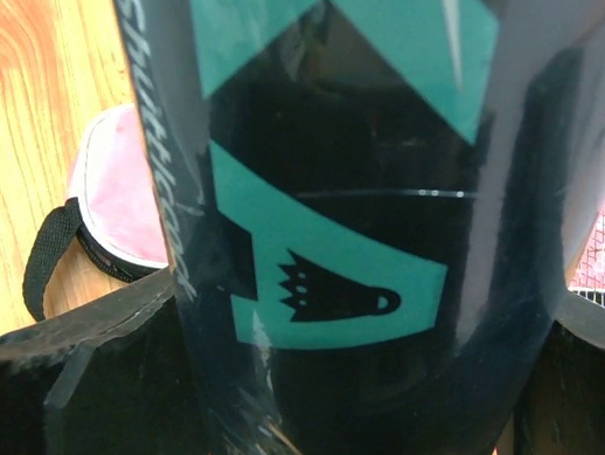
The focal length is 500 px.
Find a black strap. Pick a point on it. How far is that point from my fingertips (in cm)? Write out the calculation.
Where the fingertips would meet: pixel (356, 246), depth ~ 14.9 cm
Black strap: pixel (60, 226), depth ~ 24.7 cm
Forward = object depth - fingertip depth = 24.7 - 14.9 = 9.8 cm
Right of the fingertips ~ -15.1 cm
Down from the fingertips ~ 0.2 cm
Distance = sqrt(forward**2 + right**2 + down**2) = sqrt(9.8**2 + (-15.1)**2 + 0.2**2) = 18.0 cm
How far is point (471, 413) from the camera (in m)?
0.078
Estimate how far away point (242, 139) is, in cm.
5.1
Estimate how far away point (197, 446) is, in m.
0.104
